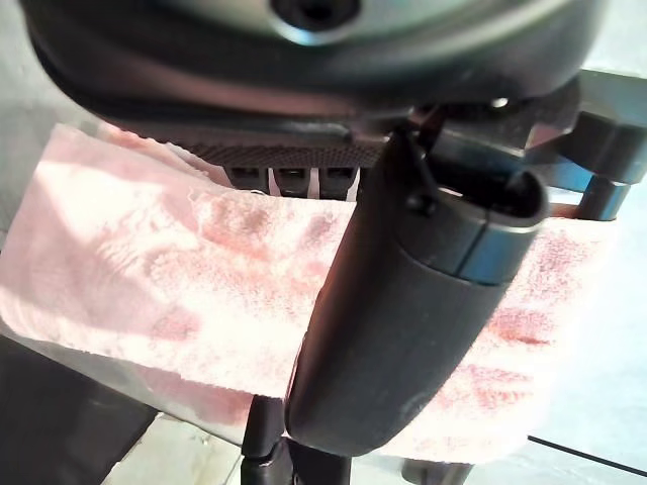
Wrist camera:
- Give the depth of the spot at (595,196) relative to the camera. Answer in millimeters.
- 120 mm
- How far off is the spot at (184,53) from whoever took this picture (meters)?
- 0.043 m
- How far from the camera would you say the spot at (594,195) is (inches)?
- 4.7 in
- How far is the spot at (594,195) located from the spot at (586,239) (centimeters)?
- 1.8 cm
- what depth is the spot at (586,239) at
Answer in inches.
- 4.9 in
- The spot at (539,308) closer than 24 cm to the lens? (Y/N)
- Y
